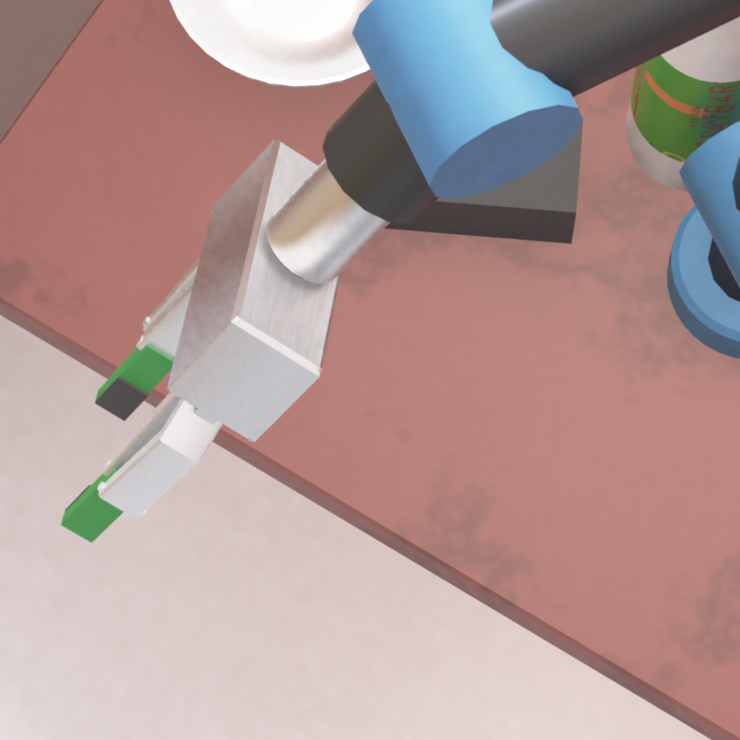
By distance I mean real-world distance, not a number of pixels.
Distance of the spot at (618, 527) relative to the spot at (222, 42)?
Just about 0.36 metres.
Which is the more faraway one, the spot at (616, 84) or the spot at (169, 578)?
Farther: the spot at (169, 578)
Out of the spot at (30, 486) and the spot at (618, 527), which is closer in?
The spot at (618, 527), by the look of it.
What's the camera depth reading for the spot at (461, 88)?
1.34 metres.
Camera-to-spot at (222, 42) range?
About 1.80 metres from the camera.
Measure the straight-line distance from the spot at (169, 578) to the spot at (616, 84).
Approximately 0.83 metres.
Give me the range from the camera to the spot at (479, 350).
It's about 1.76 metres away.
